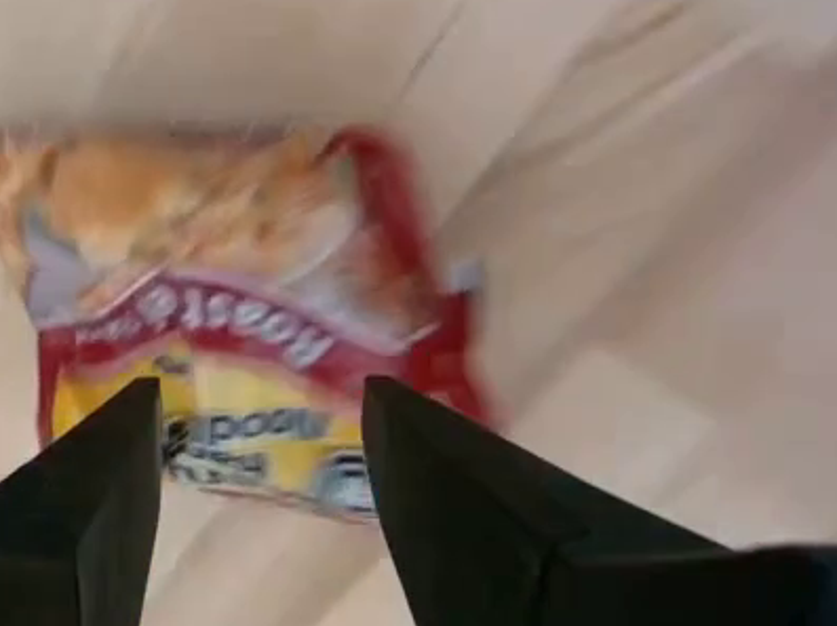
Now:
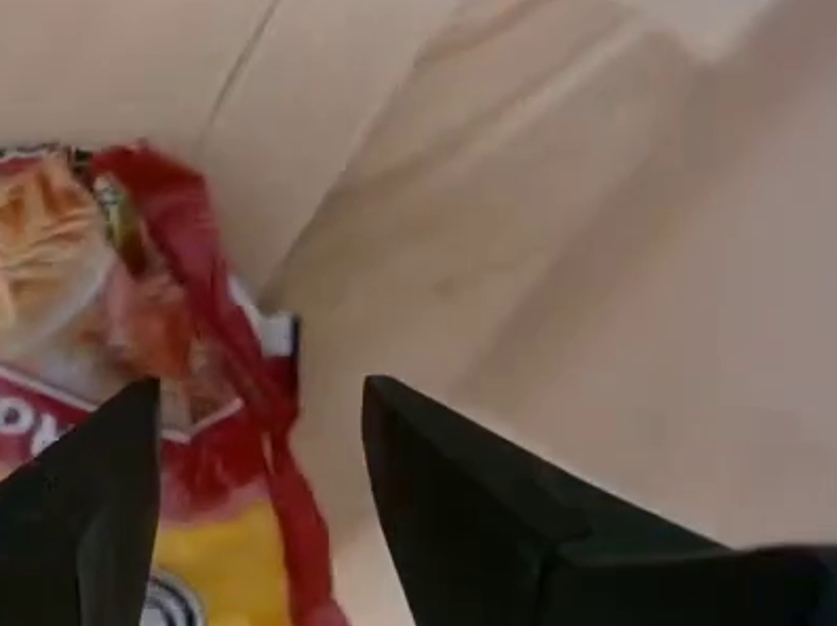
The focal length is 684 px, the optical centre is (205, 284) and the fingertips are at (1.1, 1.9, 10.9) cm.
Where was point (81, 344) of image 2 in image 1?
[336, 276]
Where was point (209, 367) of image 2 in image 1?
[409, 300]
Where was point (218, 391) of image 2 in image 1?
[416, 317]
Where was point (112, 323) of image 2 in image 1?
[358, 261]
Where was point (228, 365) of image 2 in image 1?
[422, 298]
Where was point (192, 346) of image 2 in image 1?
[399, 283]
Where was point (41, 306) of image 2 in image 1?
[307, 247]
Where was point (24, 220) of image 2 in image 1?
[290, 182]
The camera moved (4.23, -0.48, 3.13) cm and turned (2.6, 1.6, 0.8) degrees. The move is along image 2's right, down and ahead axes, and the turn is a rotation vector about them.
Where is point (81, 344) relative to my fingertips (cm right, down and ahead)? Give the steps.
Same point in image 1: (336, 276)
Lens distortion: small
With the camera's turn undone = (336, 276) rotated by (-2.6, -1.6, -0.8) degrees = (316, 305)
Disparity in x = 316 - 81 = 235 px
Pixels from centre = 316 - 205 = 111 px
Depth = (focal length · move right - pixels from centre · move ahead) / disparity = (684 · 4.23 - 111 · 3.13) / 235 = (2893.32 - 347.43) / 235 = 2545.89 / 235 = 10.8 cm
Right of the camera = (x - centre x) · depth / focal length = (81 - 205) · 10.8 / 684 = -2.0 cm
Down from the camera = (y - centre y) · depth / focal length = (344 - 284) · 10.8 / 684 = 0.9 cm
Offset = (right, down, depth) - fingertips = (-2.0, 0.9, 10.8) - (1.1, 1.9, 10.9) = (-3.1, -1.0, -0.1) cm
Is that point where the fingertips would close? maybe
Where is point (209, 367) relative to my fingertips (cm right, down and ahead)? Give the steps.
Same point in image 1: (409, 300)
Lens distortion: small
With the camera's turn undone = (409, 300) rotated by (-2.6, -1.6, -0.8) degrees = (389, 328)
Disparity in x = 389 - 209 = 180 px
Pixels from centre = 389 - 205 = 184 px
Depth = (focal length · move right - pixels from centre · move ahead) / disparity = (684 · 4.23 - 184 · 3.13) / 180 = (2893.32 - 575.92) / 180 = 2317.4 / 180 = 12.9 cm
Right of the camera = (x - centre x) · depth / focal length = (209 - 205) · 12.9 / 684 = 0.1 cm
Down from the camera = (y - centre y) · depth / focal length = (367 - 284) · 12.9 / 684 = 1.6 cm
Offset = (right, down, depth) - fingertips = (0.1, 1.6, 12.9) - (1.1, 1.9, 10.9) = (-1.0, -0.3, 2.0) cm
Is that point where the fingertips would close? no
